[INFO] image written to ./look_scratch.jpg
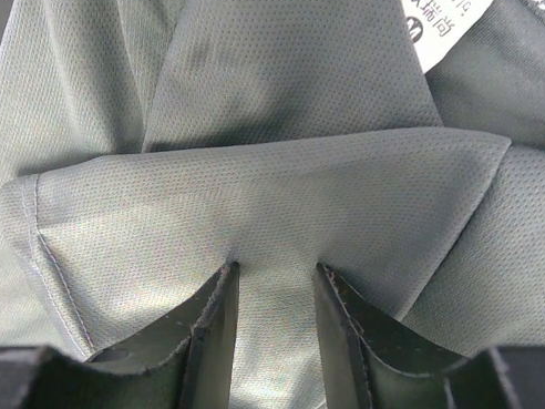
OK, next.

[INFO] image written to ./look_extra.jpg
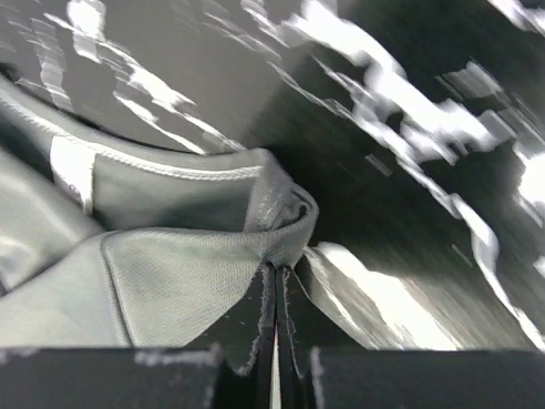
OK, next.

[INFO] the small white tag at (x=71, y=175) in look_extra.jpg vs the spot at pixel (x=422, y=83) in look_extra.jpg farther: small white tag at (x=71, y=175) in look_extra.jpg
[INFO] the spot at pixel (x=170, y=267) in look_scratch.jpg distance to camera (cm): 14.8
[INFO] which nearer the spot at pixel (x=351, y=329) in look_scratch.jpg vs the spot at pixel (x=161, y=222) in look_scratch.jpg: spot at pixel (x=351, y=329) in look_scratch.jpg
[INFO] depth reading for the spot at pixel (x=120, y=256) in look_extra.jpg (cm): 18.0
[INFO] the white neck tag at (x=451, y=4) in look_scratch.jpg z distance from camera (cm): 11.1
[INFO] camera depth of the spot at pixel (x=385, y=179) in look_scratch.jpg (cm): 12.5
